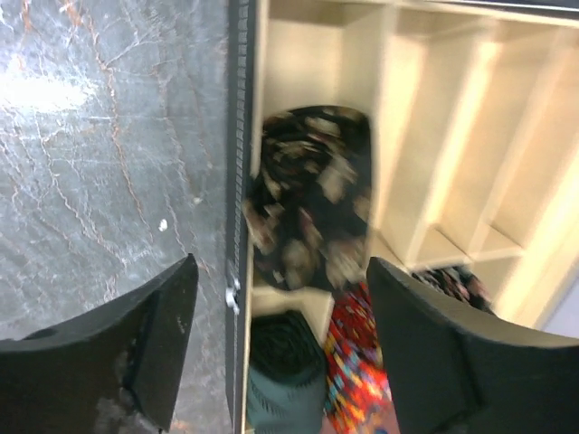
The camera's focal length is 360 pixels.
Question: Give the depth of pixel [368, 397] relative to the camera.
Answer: 23.8 centimeters

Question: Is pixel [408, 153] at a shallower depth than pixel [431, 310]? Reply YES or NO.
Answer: NO

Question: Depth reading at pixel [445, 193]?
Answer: 28.7 centimeters

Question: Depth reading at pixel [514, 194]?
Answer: 28.5 centimeters

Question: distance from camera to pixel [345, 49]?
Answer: 19.8 centimeters

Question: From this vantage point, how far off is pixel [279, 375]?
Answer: 24.6 centimeters

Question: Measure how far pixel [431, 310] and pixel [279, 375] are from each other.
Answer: 18.4 centimeters

